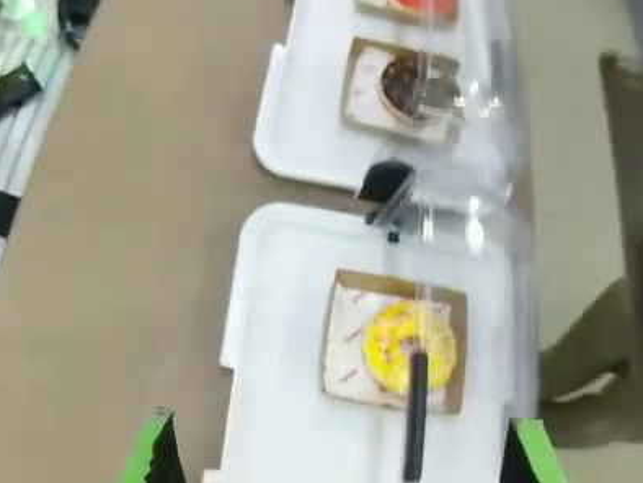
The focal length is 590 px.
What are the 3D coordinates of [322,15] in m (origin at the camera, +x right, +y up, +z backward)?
(0.002, 0.304, -0.761)

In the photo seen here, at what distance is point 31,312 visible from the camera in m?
0.556

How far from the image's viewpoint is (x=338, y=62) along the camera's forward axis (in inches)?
28.86

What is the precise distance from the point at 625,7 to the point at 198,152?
243.0 cm

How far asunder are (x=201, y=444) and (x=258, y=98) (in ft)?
1.315

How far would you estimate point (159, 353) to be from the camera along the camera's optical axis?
1.848ft

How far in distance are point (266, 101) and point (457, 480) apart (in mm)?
459

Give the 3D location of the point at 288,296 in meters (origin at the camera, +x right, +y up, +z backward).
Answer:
(-0.034, -0.056, -0.602)

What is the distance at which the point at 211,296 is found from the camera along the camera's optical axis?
595 millimetres

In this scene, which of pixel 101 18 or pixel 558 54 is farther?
pixel 558 54

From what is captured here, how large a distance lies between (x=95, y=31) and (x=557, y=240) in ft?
4.837

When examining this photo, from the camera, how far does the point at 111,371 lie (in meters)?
0.548

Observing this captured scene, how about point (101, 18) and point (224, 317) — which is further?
point (101, 18)

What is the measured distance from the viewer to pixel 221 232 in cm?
62.4

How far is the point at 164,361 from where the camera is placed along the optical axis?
1.842ft

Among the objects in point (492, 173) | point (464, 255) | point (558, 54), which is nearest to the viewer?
point (492, 173)

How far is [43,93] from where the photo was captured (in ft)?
2.686
